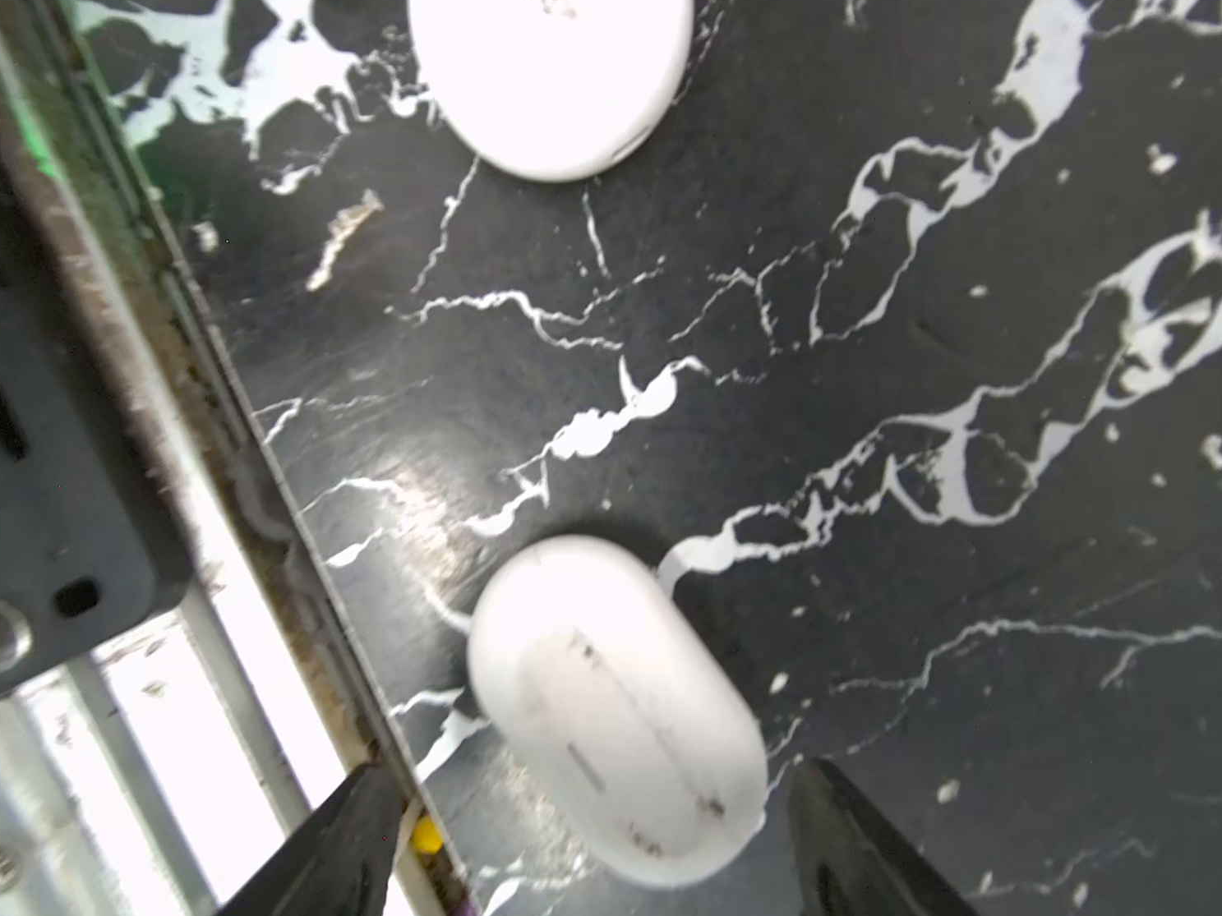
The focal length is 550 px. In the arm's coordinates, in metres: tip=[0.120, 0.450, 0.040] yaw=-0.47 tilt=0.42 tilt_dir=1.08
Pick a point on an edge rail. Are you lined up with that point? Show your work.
Edge rail: at (239, 488)
Spot straight below the gripper: (598, 777)
Error right in the image ≈ -0.077 m
Error up in the image ≈ 0.046 m
Image right, in the arm's axes = (cos(yaw), sin(yaw)) = (cos(-0.47), sin(-0.47)) = (0.892, -0.453)
Image up, in the arm's axes = (-sin(yaw), cos(yaw)) = (0.453, 0.892)
Move = error right × image right + error up × image up = -0.077 × (0.892, -0.453) + 0.046 × (0.453, 0.892) = (-0.048, 0.076) m
New position = tip + move = (0.120, 0.450) + (-0.048, 0.076) = (0.072, 0.526) m
Distance to move = √((-0.048)² + 0.076²) = 0.090 m
Lined up (within 0.02 m)? 0.090 ≥ 0.02, so no
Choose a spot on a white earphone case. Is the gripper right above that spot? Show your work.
White earphone case: at (615, 707)
Spot straight below the gripper: (598, 777)
Error right in the image ≈ 0.003 m
Error up in the image ≈ 0.012 m
Image right, in the arm's axes = (cos(yaw), sin(yaw)) = (cos(-0.47), sin(-0.47)) = (0.892, -0.453)
Image up, in the arm's axes = (-sin(yaw), cos(yaw)) = (0.453, 0.892)
Move = error right × image right + error up × image up = 0.003 × (0.892, -0.453) + 0.012 × (0.453, 0.892) = (0.008, 0.009) m
New position = tip + move = (0.120, 0.450) + (0.008, 0.009) = (0.128, 0.459) m
Distance to move = √(0.008² + 0.009²) = 0.012 m
Lined up (within 0.02 m)? 0.012 < 0.02, so yes
